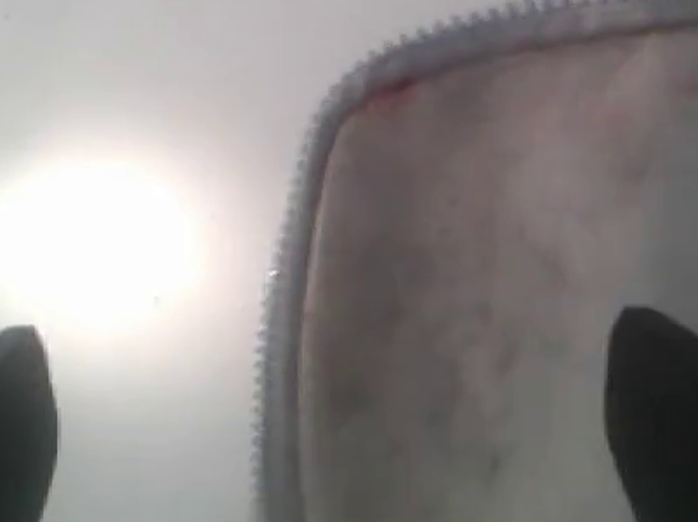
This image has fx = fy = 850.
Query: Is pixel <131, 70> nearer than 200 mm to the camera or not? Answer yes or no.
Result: No
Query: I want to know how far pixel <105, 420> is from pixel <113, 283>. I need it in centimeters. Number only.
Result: 7
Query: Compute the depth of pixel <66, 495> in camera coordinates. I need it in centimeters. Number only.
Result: 46
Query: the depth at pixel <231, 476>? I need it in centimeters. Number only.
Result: 37
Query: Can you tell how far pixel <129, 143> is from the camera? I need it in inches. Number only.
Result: 19
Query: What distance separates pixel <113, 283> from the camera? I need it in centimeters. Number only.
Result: 46
